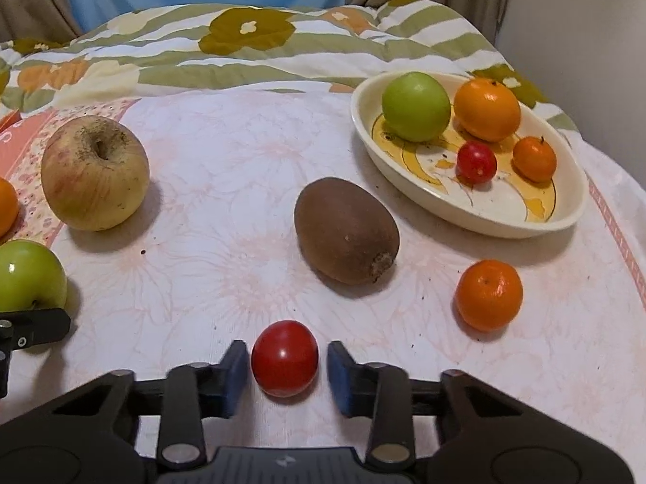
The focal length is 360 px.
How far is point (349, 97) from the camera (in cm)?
30.8
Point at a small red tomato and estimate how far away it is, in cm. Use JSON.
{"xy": [286, 355], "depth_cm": 14.3}
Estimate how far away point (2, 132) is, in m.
0.293
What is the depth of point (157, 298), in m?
0.188
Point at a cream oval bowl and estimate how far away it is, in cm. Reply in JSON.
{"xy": [517, 224], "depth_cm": 16.9}
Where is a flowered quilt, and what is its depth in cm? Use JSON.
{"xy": [250, 33], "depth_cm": 76.5}
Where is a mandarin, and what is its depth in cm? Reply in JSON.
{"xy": [488, 294], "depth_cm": 15.5}
